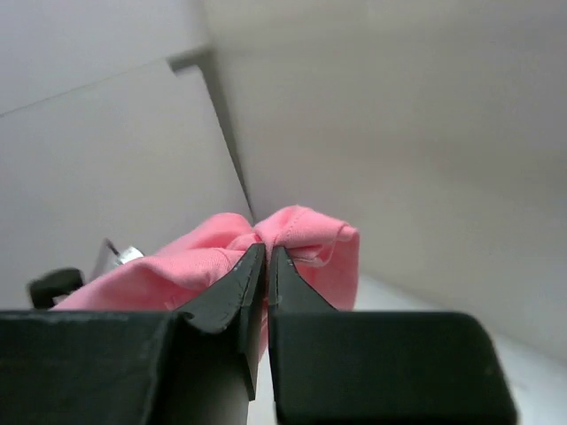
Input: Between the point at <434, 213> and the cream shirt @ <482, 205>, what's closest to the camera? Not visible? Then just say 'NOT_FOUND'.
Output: NOT_FOUND
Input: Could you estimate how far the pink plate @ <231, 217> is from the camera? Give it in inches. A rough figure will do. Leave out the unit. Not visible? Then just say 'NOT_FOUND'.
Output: NOT_FOUND
Input: From the camera, how far is the pink cloth @ <301, 235>? Give it in inches. A rough figure will do. Leave out the unit. Not visible? Then just say 'NOT_FOUND'.
Output: 6
